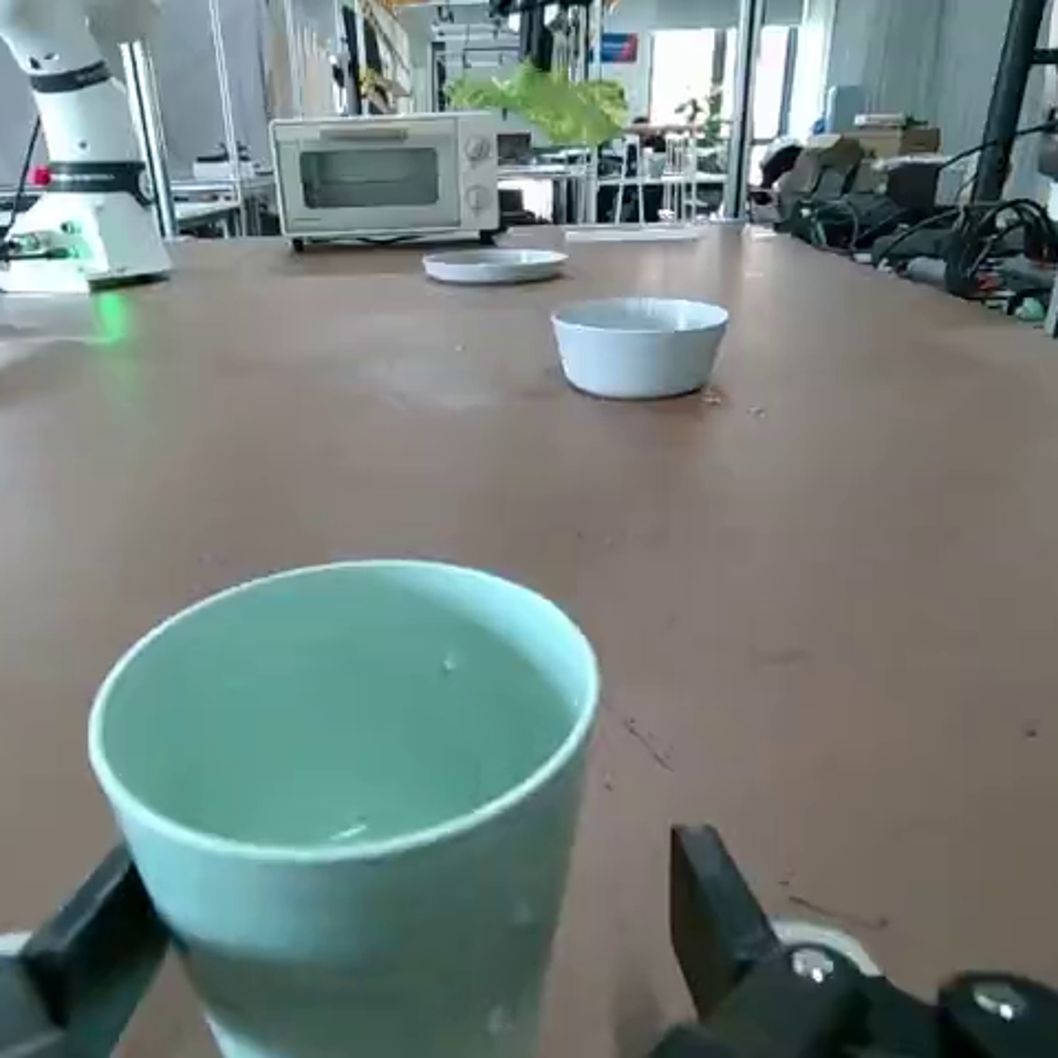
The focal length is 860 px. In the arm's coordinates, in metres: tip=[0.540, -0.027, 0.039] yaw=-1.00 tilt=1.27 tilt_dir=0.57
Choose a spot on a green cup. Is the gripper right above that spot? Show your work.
Green cup: pixel (342, 783)
Going straight down, the gripper lands at: (438, 990)
Gap right in the image ≈ -0.017 m
Gap up in the image ≈ 0.009 m
Image right, in the arm's axes = (cos(yaw), sin(yaw)) = (cos(-1.00), sin(-1.00)) = (0.540, -0.841)
Image up, in the arm's axes = (-sin(yaw), cos(yaw)) = (0.841, 0.540)
Move = gap right * image right + gap up * image up = -0.017 * (0.540, -0.841) + 0.009 * (0.841, 0.540) = (-0.002, 0.019) m
Target = tip + move = (0.540, -0.027) + (-0.002, 0.019) = (0.538, -0.008) m
Distance to move = sqrt((-0.002)^2 + 0.019^2) = 0.019 m
Lined up (within 0.02 m)? 0.019 < 0.02, so yes
